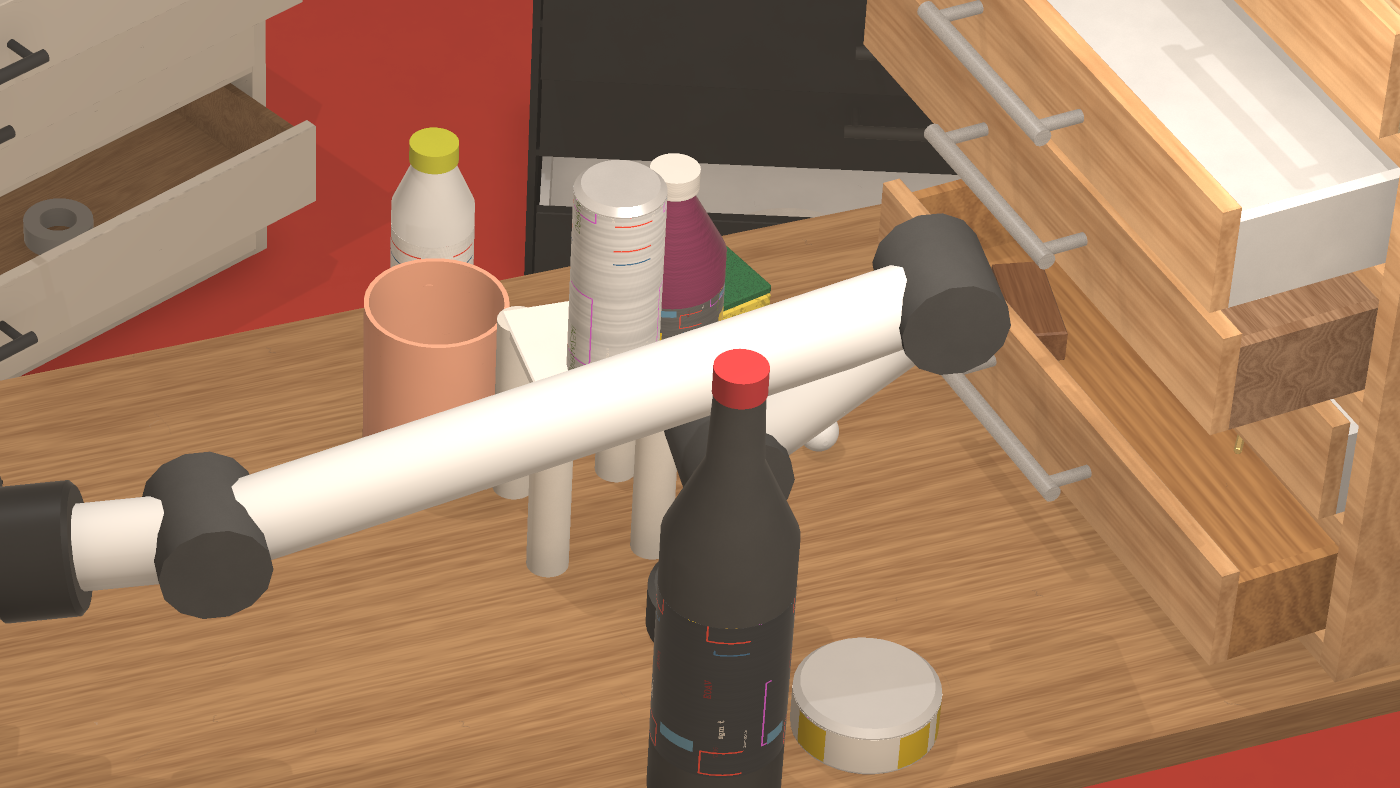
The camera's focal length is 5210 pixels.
The bottle located at (725,602) and the mug located at (428,340) sit about 0.42 metres from each other.
Measured from the camera, the bottle located at (725,602) is 2.80 metres away.
The depth at the mug located at (428,340) is 3.15 metres.
In this image, the depth of the can located at (615,261) is roughly 2.93 metres.
The can located at (615,261) and the surface at (391,364) sit about 0.20 metres from each other.
Looking through the camera, the surface at (1095,431) is about 3.06 metres away.
Of the surface at (535,59) and the surface at (391,364), the one farther from the camera is the surface at (535,59).
